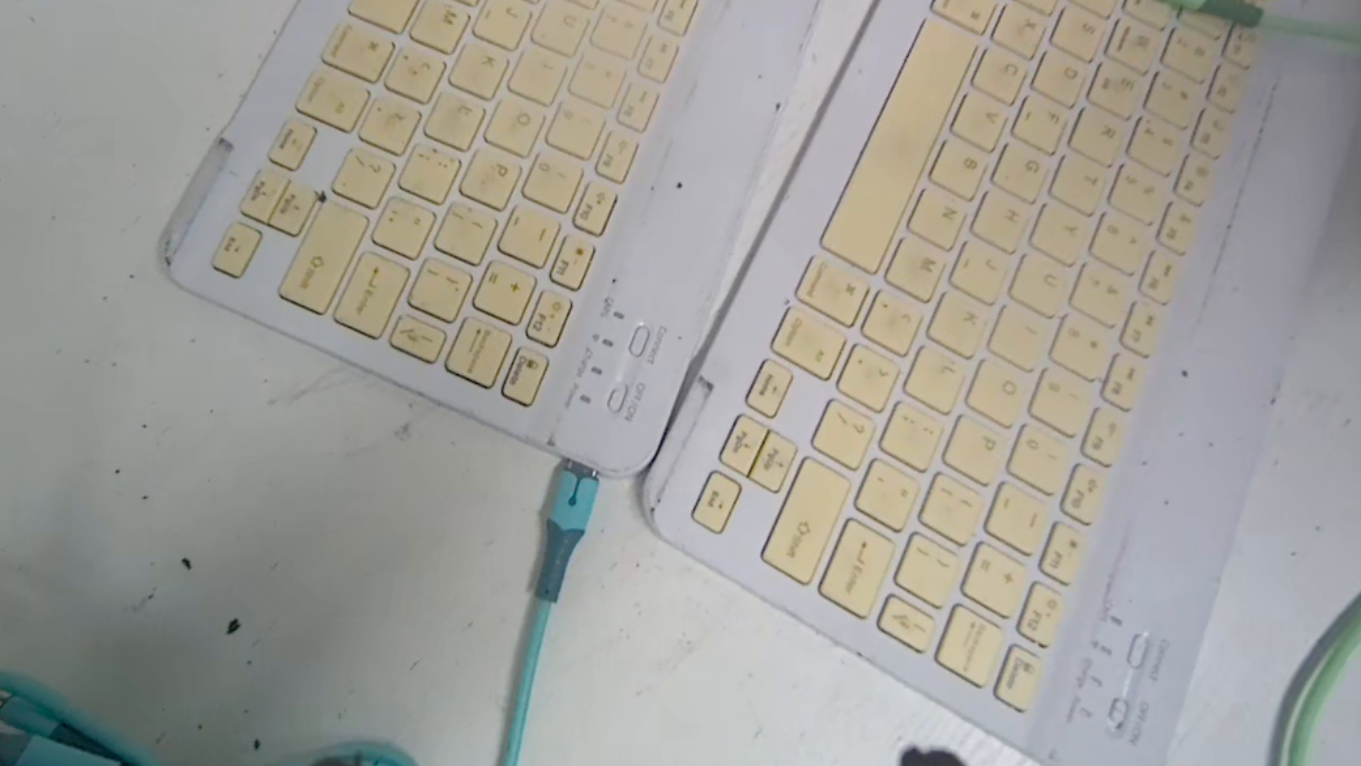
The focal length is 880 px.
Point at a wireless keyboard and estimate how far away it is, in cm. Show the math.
Position in the image: (965, 437)
Edge pixels: (882, 666), (1194, 16)
Span in the image = sqrt((1194 - 882)**2 + (666 - 16)**2) = 721 px
Actual span ~ 21.6 cm
Depth = focal length * actual span / span in the image = 880 * 21.6 / 721 = 26.4 cm
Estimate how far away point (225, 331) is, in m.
0.248
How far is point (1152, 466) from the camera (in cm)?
24.7
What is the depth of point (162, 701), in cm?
22.3
